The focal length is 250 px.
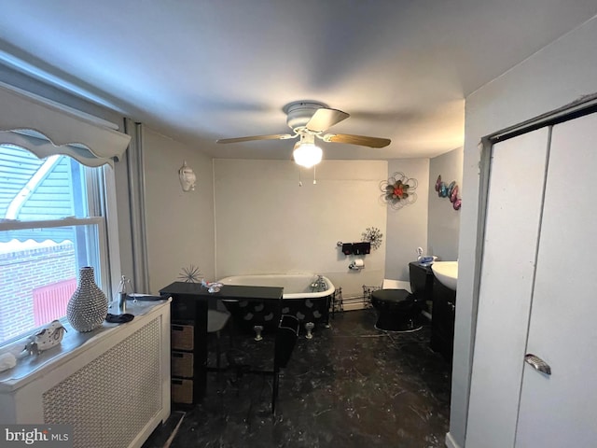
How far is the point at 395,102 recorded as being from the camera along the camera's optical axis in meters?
1.50

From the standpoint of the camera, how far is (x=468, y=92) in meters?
1.38

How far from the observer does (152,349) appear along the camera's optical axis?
1564mm

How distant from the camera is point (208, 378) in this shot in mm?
2217

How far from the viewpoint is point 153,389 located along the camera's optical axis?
5.18 feet

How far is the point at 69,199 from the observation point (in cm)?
144

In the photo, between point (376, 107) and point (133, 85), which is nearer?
point (133, 85)

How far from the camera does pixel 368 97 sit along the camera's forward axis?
4.71 ft

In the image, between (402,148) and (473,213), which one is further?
(402,148)

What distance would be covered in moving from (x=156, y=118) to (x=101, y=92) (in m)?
0.42

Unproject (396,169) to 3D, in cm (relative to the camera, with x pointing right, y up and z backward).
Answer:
(138, 76, -353)

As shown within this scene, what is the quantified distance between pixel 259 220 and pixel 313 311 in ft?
4.79

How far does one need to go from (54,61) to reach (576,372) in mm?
2416

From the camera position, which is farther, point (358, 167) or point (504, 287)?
point (358, 167)

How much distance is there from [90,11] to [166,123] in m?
1.20

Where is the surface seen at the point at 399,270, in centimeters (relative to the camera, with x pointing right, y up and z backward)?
(147, -67, -365)

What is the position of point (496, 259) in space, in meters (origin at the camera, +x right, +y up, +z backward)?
(1.01, -0.18, -1.28)

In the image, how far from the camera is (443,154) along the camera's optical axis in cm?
311

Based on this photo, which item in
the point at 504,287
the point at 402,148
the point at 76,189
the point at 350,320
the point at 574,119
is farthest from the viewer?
the point at 350,320

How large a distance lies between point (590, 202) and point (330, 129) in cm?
161

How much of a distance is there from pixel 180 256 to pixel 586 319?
9.12 feet

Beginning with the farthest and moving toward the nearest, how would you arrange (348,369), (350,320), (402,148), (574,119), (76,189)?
(350,320) > (402,148) > (348,369) > (76,189) > (574,119)

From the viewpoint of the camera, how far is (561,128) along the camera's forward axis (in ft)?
3.21
